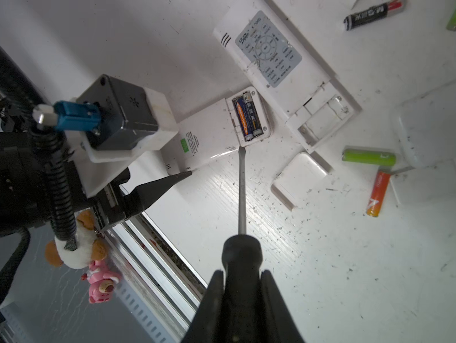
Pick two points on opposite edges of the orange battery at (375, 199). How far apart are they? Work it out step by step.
Actual size ≈ 4.1 cm
Edge pixels: (371, 216), (384, 172)
Size in the image = √((384 − 371)² + (216 − 172)²) = 46 px
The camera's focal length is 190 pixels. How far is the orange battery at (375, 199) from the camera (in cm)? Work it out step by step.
Distance = focal length × actual size / size in the image = 190 × 4.1 / 46 = 16.9 cm
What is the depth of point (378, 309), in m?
0.21
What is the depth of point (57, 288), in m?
0.38
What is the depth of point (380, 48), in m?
0.17
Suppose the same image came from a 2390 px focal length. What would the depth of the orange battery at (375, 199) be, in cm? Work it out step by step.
Distance = focal length × actual size / size in the image = 2390 × 4.1 / 46 = 213.0 cm
